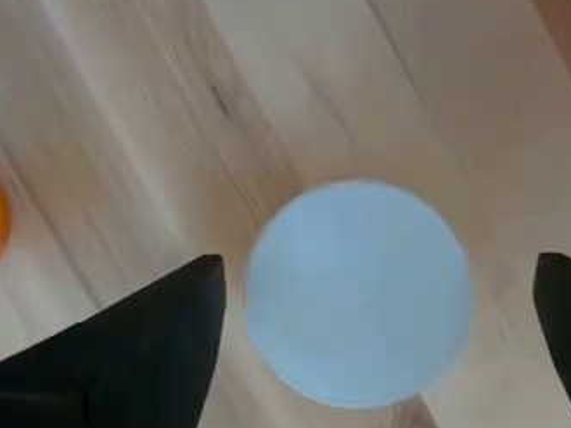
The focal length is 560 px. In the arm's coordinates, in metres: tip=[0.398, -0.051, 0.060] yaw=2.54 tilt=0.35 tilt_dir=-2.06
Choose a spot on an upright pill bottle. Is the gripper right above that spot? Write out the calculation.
Upright pill bottle: at (357, 291)
Going straight down, the gripper lands at: (386, 279)
Offset right in the picture ≈ -0.006 m
Offset up in the picture ≈ -0.003 m
Picture right, in the arm's axes = (cos(yaw), sin(yaw)) = (cos(2.54), sin(2.54)) = (-0.824, 0.566)
Picture up, in the arm's axes = (-sin(yaw), cos(yaw)) = (-0.566, -0.824)
Move = offset right × picture right + offset up × picture up = -0.006 × (-0.824, 0.566) + (-0.003) × (-0.566, -0.824) = (0.007, -0.001) m
New position = tip + move = (0.398, -0.051) + (0.007, -0.001) = (0.405, -0.052) m
Length of the move = √(0.007² + (-0.001)²) = 0.007 m
Lined up (within 0.02 m)? 0.007 < 0.02, so yes
